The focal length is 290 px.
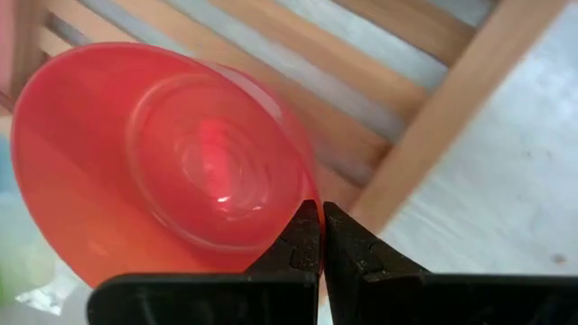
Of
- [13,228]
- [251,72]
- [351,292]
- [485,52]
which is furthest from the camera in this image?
[13,228]

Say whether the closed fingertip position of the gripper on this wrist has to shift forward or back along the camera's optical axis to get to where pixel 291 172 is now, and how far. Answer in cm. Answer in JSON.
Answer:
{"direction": "forward", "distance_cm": 2.2}

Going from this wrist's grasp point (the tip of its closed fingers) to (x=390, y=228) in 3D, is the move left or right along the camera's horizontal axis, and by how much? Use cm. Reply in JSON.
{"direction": "right", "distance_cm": 3.9}

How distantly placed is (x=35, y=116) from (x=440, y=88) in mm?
164

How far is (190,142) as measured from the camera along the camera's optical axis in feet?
0.463

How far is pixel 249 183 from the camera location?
0.140 metres

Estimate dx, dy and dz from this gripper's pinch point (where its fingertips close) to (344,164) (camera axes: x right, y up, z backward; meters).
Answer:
(0.015, 0.018, -0.035)

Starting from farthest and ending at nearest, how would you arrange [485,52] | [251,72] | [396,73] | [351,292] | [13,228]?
[13,228] → [251,72] → [396,73] → [485,52] → [351,292]

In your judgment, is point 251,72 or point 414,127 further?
point 251,72

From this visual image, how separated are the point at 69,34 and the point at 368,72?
0.635 feet

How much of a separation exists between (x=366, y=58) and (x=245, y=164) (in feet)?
0.240

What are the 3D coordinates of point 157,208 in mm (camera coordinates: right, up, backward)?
(-69, -23, -150)

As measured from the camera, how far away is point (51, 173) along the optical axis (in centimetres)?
12.9

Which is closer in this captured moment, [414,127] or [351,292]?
[351,292]

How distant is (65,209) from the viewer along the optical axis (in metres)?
0.132

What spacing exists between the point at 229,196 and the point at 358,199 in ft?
0.203

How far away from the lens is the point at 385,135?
134mm

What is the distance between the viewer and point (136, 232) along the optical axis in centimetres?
14.3

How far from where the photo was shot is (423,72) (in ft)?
0.402

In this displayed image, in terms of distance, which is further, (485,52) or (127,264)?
(127,264)

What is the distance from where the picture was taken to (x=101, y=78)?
4.77 inches

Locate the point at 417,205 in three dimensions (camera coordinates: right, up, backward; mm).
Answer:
(60, -20, -139)

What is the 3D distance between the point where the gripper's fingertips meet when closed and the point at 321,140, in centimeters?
4.7

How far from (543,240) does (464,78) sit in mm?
80

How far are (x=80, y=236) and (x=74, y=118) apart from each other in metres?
0.053

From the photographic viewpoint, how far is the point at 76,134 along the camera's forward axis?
13.0cm

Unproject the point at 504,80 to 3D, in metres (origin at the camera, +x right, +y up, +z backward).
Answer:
(0.085, 0.033, -0.116)
